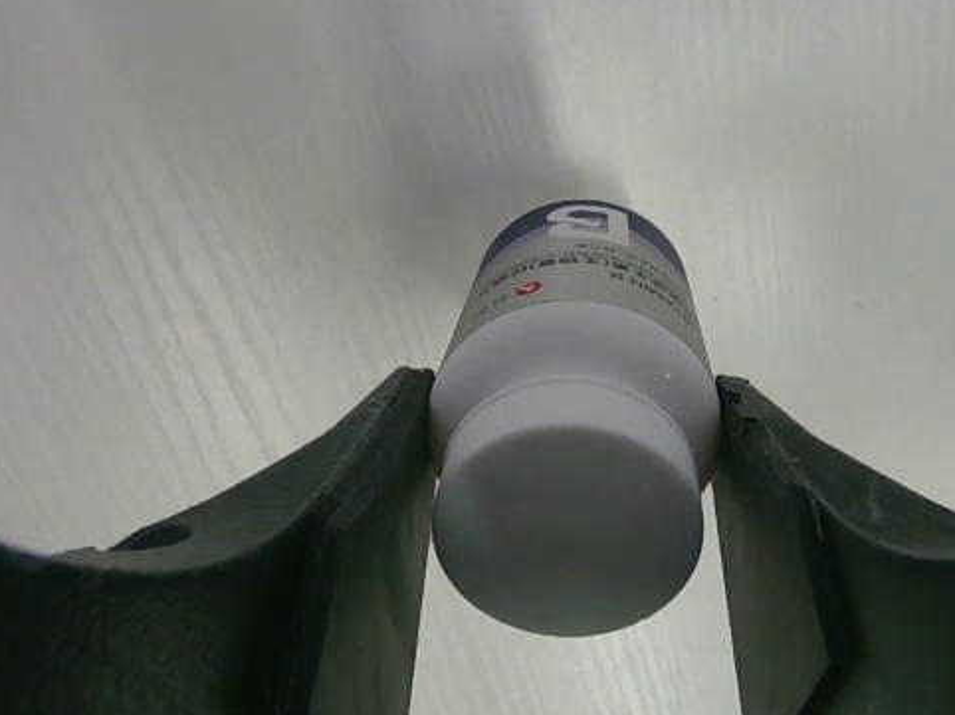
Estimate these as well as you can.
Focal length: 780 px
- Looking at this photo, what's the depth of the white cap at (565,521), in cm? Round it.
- Approximately 11 cm.
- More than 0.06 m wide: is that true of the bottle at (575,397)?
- No
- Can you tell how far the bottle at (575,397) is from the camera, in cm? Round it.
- Approximately 11 cm.
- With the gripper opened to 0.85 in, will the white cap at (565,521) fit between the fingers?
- No
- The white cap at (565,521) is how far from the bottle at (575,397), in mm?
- My estimate is 18 mm.
